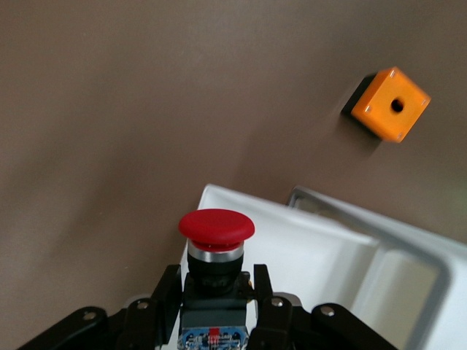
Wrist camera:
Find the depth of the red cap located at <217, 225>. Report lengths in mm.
140 mm.
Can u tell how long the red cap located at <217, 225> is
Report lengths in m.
0.038 m.
